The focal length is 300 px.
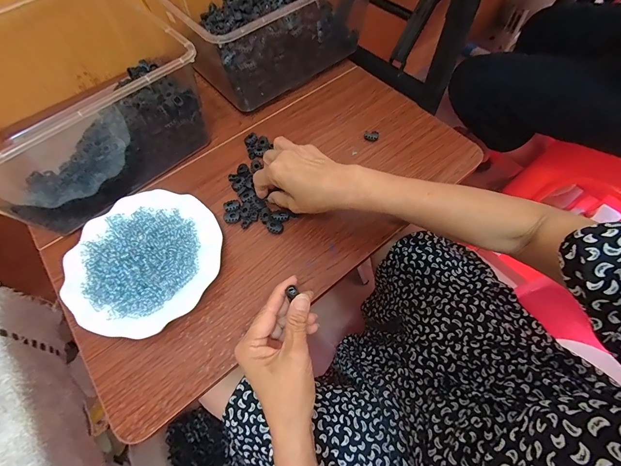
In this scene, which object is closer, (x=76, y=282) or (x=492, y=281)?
(x=76, y=282)

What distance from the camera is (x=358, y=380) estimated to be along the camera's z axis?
0.485 meters

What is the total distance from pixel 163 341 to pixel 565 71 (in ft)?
2.517

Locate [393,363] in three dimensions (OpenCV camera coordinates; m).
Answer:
(0.139, 0.220, 0.508)

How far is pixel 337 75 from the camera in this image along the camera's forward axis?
54.4 cm

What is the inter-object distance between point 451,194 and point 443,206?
0.017 m

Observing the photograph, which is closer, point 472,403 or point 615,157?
point 472,403

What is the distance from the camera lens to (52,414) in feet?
1.202

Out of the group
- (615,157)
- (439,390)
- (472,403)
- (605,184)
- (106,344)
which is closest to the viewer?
(106,344)

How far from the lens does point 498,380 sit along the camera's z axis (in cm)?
38.2

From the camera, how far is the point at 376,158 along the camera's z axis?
0.455 meters

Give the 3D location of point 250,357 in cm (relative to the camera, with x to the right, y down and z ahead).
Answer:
(-5.4, 11.0, 26.7)

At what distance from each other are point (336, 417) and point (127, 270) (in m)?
0.329

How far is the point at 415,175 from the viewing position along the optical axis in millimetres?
443

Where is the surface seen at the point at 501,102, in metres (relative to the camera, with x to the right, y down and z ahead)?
(0.359, -0.246, 0.566)

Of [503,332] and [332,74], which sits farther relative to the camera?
[332,74]

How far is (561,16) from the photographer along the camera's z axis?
0.636 m

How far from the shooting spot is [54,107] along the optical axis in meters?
0.541

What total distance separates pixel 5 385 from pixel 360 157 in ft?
1.730

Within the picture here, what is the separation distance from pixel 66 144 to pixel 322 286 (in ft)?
1.684

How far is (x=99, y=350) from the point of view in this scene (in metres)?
0.336

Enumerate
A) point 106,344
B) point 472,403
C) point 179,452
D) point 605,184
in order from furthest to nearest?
point 179,452 > point 605,184 > point 472,403 > point 106,344

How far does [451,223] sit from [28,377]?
1.780 feet
